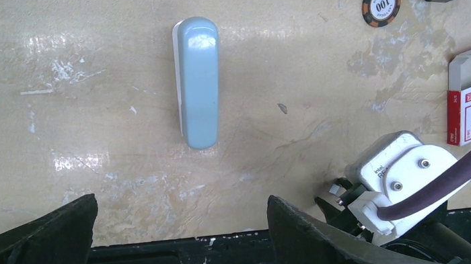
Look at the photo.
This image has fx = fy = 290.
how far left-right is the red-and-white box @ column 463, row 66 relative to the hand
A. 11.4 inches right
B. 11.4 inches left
A. 11.4 inches right
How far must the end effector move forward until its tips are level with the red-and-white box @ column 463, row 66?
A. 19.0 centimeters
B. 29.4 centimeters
A. 19.0 centimeters
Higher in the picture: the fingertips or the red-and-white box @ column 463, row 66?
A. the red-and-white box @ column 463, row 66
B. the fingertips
A. the red-and-white box @ column 463, row 66
